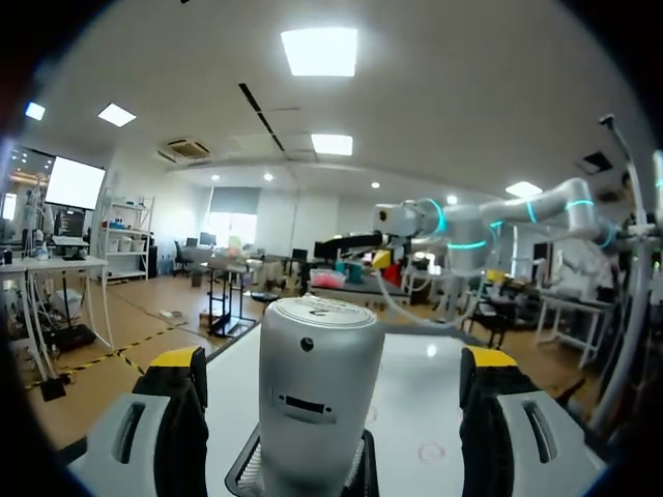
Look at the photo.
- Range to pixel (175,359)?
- 6.9cm
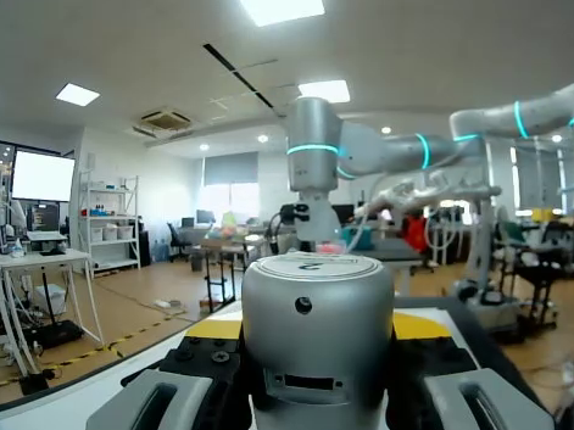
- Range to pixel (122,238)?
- 409.2cm
